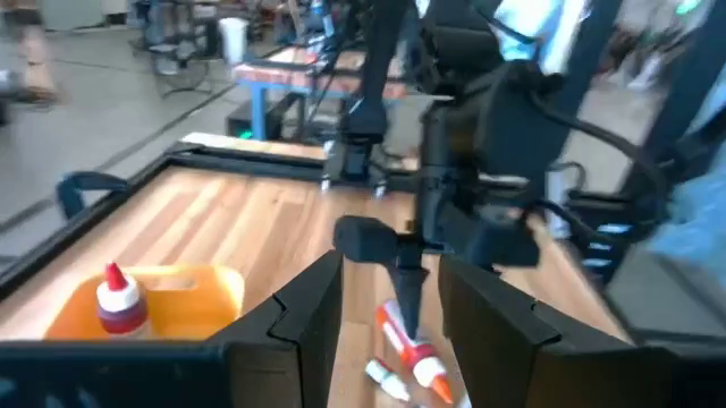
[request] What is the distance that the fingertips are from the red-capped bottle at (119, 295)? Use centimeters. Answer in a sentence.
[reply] The separation between the fingertips and the red-capped bottle at (119, 295) measures 29.6 cm.
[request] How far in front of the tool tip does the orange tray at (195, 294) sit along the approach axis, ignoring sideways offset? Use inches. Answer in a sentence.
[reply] To be level with the orange tray at (195, 294), the gripper must still advance 8.5 in.
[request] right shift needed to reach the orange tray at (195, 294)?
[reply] No
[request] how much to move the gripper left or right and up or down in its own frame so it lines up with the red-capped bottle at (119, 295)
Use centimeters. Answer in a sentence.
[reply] The sideways and vertical offset from the gripper's axis to the red-capped bottle at (119, 295) is 21.7 cm to the left and 11.7 cm down.
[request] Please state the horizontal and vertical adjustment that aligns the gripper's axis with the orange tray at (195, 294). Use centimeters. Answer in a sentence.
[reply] In the gripper's frame, pointing the fingers straight at the orange tray at (195, 294) calls for a shift of 18.0 cm to the left and 14.9 cm down.
